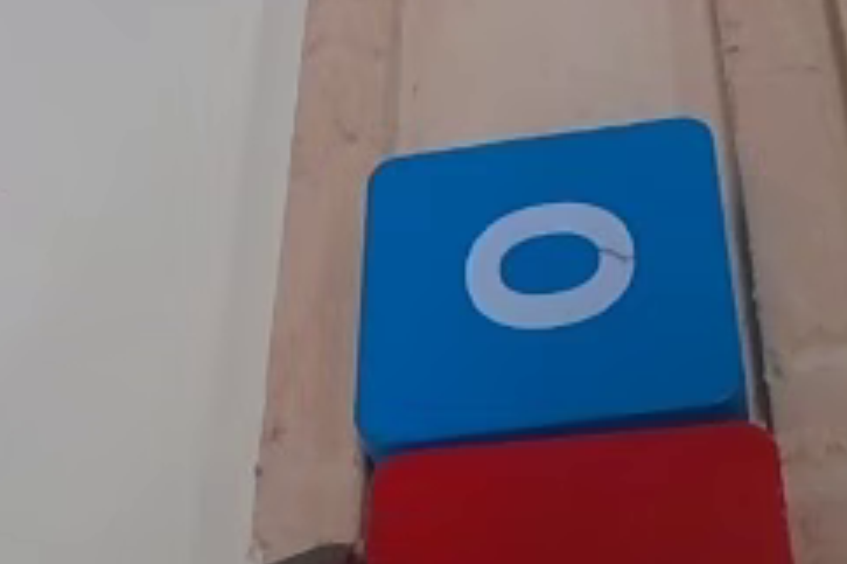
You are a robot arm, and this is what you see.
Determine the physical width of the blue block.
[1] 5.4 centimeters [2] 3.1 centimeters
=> 2
